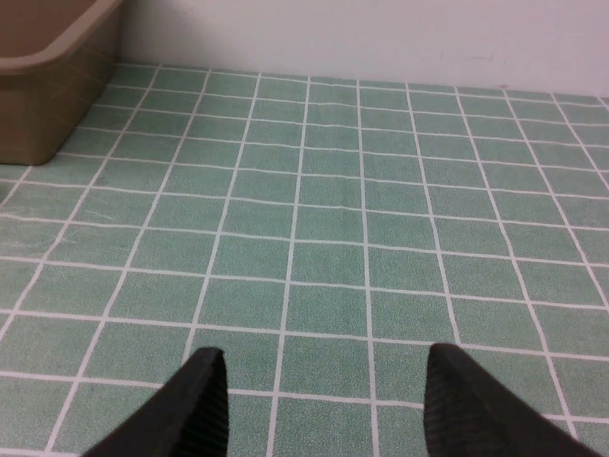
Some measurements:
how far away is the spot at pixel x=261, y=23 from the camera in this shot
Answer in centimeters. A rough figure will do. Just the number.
56
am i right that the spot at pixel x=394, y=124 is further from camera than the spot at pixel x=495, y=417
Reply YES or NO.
YES.
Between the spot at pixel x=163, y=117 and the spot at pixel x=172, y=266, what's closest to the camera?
spot at pixel x=172, y=266
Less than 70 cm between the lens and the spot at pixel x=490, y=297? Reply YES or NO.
YES.
